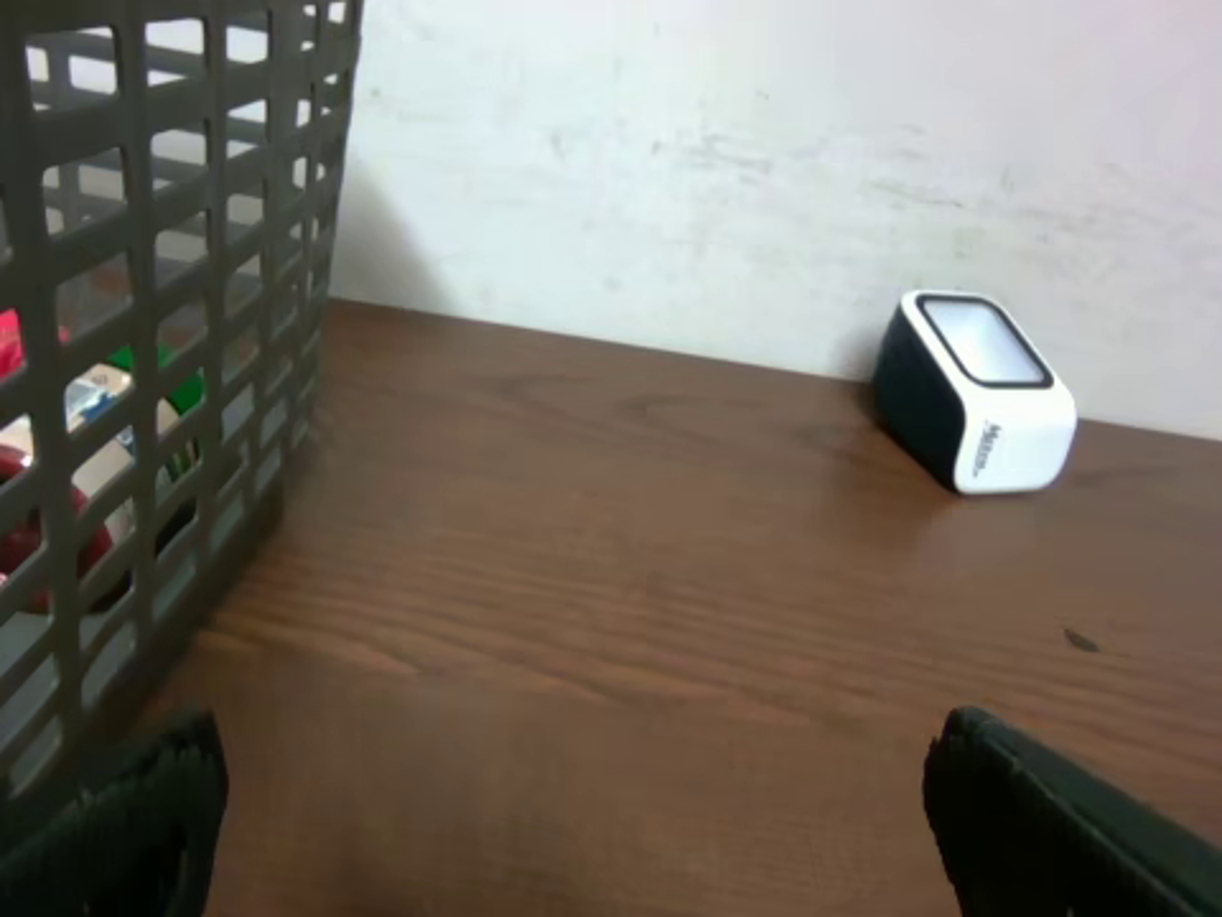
The width of the scanner is 14.2 centimeters.
The distance between the lens and the scanner is 48.1 centimeters.
